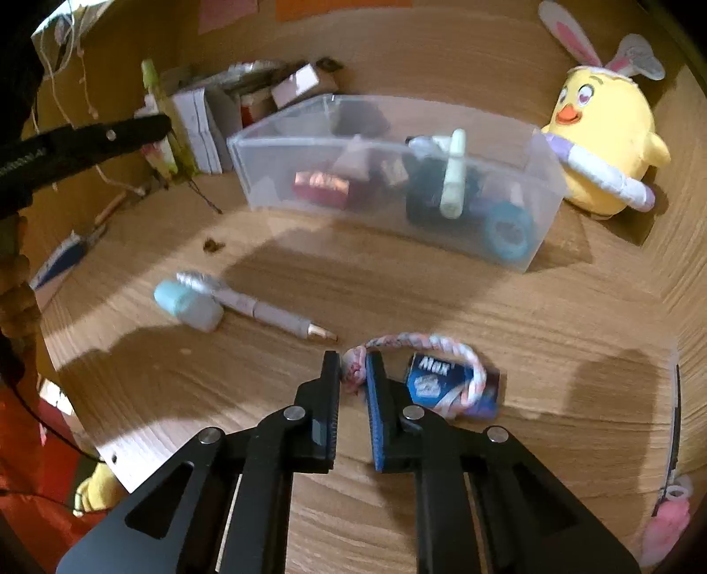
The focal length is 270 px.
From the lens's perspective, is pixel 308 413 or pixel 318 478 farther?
pixel 318 478

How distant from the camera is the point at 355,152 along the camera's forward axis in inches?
6.32

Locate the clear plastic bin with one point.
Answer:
(398, 207)

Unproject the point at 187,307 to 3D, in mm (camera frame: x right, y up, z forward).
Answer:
(-109, -9, 162)

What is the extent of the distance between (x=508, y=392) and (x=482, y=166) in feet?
0.407

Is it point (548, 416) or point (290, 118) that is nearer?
point (548, 416)

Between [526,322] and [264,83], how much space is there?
412 mm

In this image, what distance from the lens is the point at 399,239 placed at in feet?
0.664

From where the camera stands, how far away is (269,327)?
16.2 centimetres

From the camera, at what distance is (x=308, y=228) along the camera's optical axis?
22.2 centimetres

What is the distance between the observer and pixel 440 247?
0.633ft

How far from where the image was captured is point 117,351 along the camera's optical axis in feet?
0.518

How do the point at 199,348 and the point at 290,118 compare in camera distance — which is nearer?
the point at 199,348

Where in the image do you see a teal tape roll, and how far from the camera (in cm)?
[508,231], 15.2 cm

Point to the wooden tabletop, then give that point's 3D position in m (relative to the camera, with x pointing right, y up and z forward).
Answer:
[442, 300], at (0.059, -0.004, 0.163)

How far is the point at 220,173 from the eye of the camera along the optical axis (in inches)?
13.23

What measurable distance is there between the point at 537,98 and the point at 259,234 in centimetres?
39.5

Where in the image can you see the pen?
[261, 308]

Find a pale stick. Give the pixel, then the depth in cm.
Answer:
(455, 174), 14.1 cm

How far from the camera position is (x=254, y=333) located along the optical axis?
16.1 cm

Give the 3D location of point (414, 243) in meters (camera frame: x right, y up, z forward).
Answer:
(0.049, 0.037, 0.198)

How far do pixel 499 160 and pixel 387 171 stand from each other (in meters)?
0.177
